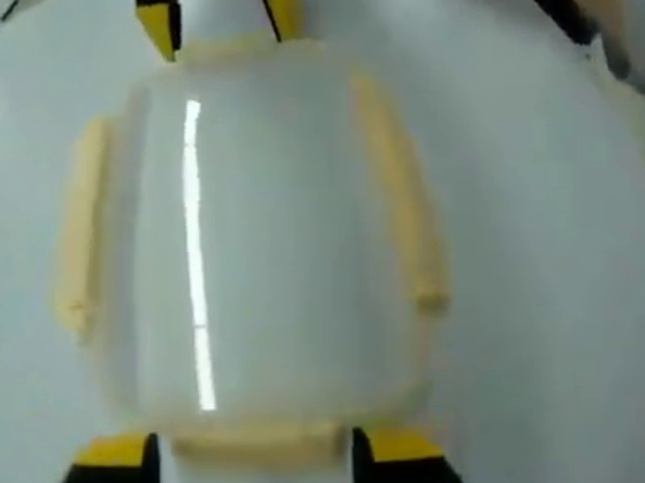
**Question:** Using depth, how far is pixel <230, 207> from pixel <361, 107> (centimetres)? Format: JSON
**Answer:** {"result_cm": 9.1}

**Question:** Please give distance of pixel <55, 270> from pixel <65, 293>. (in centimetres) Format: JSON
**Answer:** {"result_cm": 1.6}

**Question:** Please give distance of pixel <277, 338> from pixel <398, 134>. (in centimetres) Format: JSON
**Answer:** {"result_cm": 11.9}

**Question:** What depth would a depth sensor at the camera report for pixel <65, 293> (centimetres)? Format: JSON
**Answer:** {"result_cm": 13.4}

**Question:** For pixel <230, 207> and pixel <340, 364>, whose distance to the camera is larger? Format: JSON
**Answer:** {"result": "pixel <230, 207>"}

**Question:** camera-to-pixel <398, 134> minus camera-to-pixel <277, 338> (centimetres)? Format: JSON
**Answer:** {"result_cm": 3.9}

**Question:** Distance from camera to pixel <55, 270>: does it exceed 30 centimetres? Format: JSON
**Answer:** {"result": false}

